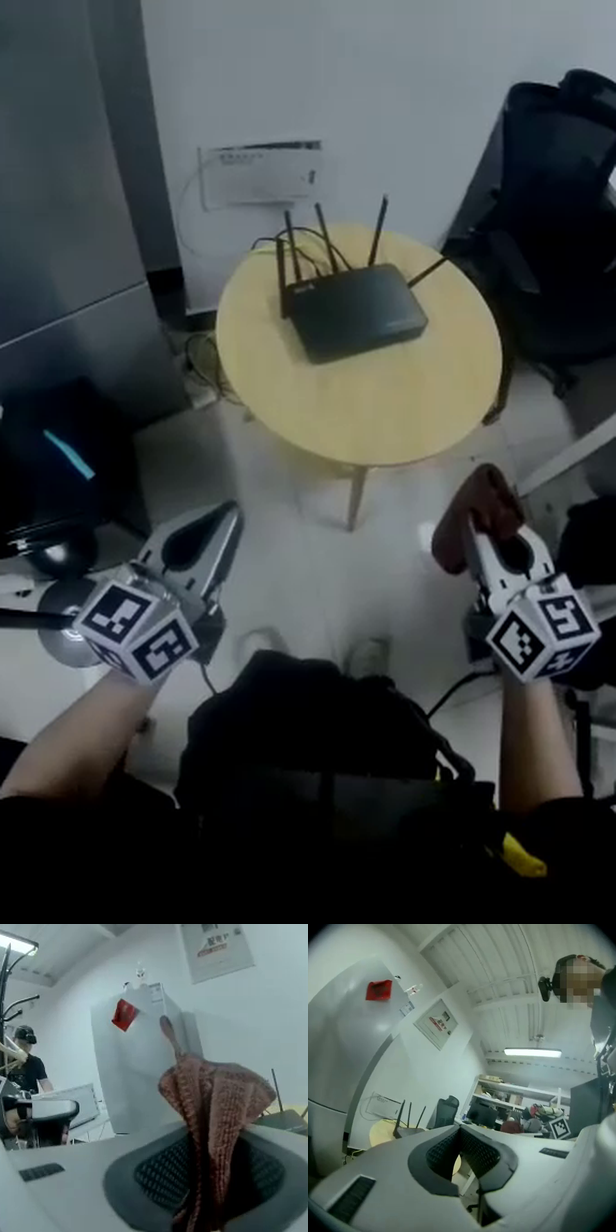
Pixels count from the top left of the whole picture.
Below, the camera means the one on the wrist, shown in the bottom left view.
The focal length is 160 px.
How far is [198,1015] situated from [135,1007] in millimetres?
439

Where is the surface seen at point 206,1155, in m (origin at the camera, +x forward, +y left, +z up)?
(0.094, -0.029, -0.048)

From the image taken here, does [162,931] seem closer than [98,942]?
Yes

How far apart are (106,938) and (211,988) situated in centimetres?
175.7

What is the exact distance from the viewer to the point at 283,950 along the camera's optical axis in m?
0.597

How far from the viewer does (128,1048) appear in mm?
956

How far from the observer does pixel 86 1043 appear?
2.073 metres

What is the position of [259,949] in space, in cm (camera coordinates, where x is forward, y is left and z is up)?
(68.8, -63.8, 84.3)

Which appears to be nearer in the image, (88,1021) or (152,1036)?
(152,1036)

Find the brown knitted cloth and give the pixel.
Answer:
[211,1101]

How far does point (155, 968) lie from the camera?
54.22 inches

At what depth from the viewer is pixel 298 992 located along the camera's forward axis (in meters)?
0.623

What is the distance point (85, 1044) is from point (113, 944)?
4.224 ft

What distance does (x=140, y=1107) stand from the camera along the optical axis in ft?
3.269

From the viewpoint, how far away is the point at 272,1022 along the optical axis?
76.5cm

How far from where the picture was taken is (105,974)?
5.771ft

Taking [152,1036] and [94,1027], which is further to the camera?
[94,1027]

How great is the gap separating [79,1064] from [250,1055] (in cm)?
205.3
